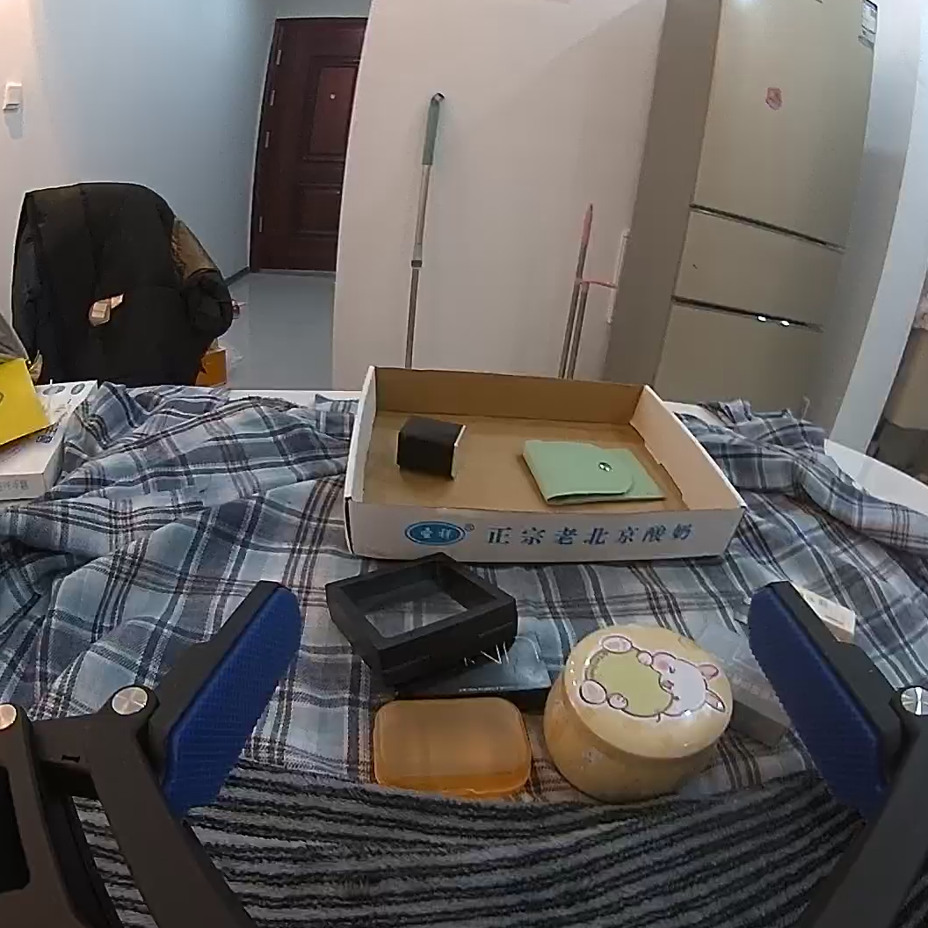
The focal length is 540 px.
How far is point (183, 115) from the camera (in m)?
2.242
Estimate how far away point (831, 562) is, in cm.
33.0
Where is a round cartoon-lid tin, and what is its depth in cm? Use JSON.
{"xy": [635, 714], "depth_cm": 17.1}
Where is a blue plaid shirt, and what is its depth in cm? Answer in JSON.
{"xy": [86, 538], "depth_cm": 21.1}
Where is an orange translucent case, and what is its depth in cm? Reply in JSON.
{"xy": [453, 744], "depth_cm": 18.1}
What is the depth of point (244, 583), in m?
0.253
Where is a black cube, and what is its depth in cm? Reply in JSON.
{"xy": [431, 445], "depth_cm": 35.7}
